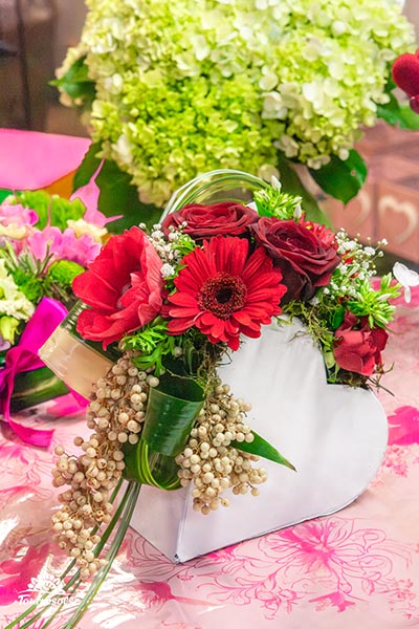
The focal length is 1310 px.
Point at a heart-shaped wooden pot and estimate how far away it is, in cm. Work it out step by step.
Pixel: (298, 432)
Endpoints: (172, 560), (342, 386)
Apparent size = √((342 − 172)² + (560 − 386)²) = 243 px
Physical size ≈ 18.3 cm
Distance from the camera = focal length × physical size ÷ apparent size = 1310 × 18.3 ÷ 243 = 98.7 cm
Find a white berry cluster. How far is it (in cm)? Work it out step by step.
Pixel: (98, 461)
Endpoints: (82, 579), (130, 356)
Apparent size = √((130 − 82)² + (579 − 356)²) = 228 px
Physical size ≈ 15.7 cm
Distance from the camera = focal length × physical size ÷ apparent size = 1310 × 15.7 ÷ 228 = 90.2 cm
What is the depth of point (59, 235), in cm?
121.6
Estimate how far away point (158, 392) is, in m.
0.886
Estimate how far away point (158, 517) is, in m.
0.973
